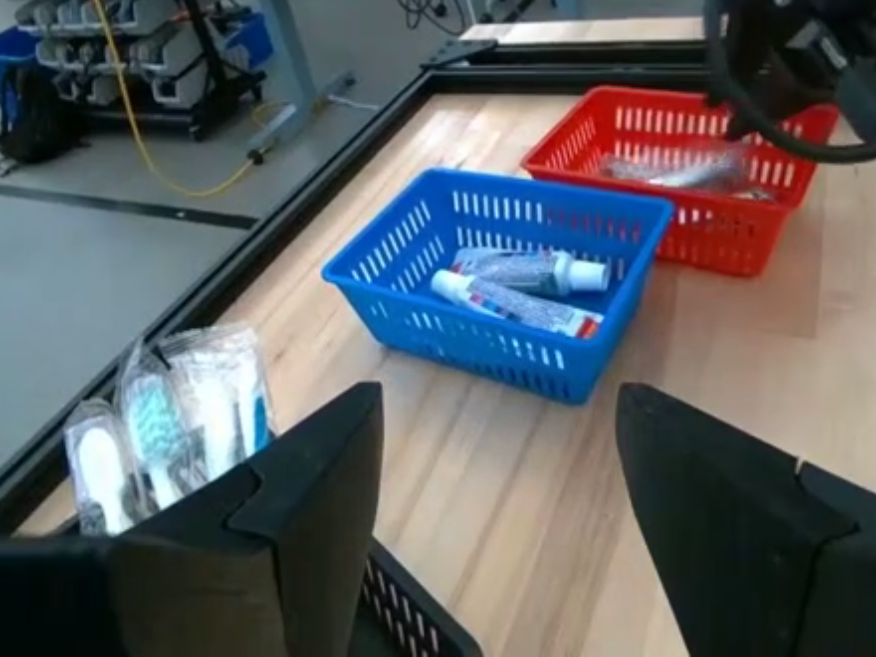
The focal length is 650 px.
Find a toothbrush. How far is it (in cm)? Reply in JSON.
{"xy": [158, 437], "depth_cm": 25.0}
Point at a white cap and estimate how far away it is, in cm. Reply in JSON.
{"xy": [588, 271], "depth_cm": 35.5}
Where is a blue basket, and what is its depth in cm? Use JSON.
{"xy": [460, 210], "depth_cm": 40.1}
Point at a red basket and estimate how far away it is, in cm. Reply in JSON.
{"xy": [628, 122], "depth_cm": 44.1}
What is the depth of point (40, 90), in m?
3.107
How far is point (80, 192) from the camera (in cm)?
277.0
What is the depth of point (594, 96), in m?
0.437
